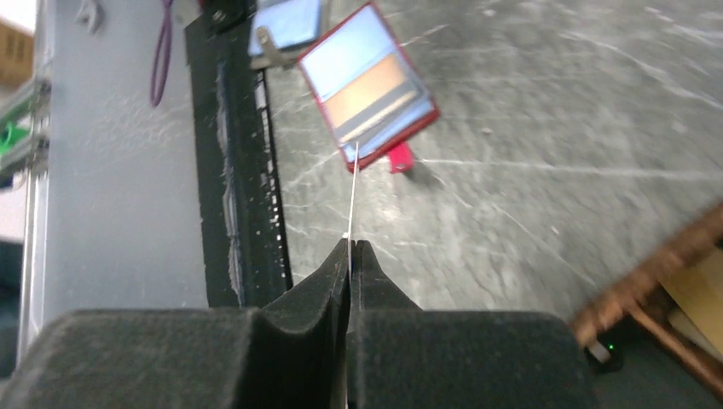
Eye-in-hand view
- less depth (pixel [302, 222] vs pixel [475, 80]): Pixel [475, 80].
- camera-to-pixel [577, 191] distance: 0.28m.
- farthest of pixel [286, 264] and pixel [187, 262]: Pixel [187, 262].
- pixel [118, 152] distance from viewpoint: 0.56m.
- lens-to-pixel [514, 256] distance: 0.29m.
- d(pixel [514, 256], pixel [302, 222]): 0.21m.
